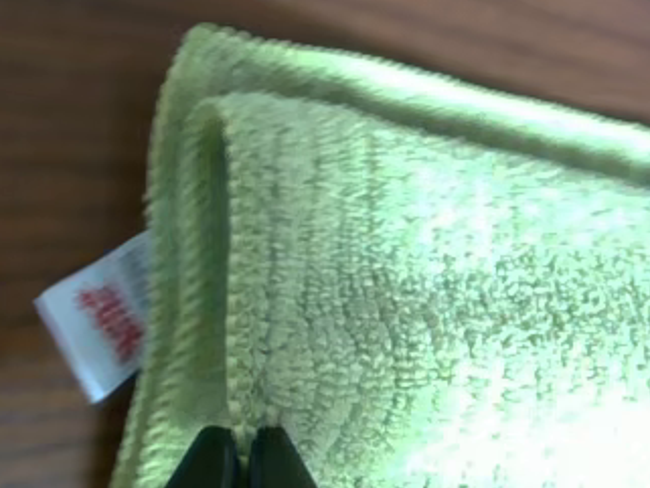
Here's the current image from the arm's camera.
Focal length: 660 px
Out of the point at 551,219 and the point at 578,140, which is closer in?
Should be the point at 551,219.

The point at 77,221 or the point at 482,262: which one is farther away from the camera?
the point at 482,262

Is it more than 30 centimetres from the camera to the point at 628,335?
No

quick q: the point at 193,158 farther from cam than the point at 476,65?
No

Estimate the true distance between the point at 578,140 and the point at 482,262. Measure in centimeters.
The distance is about 6.6 centimetres.

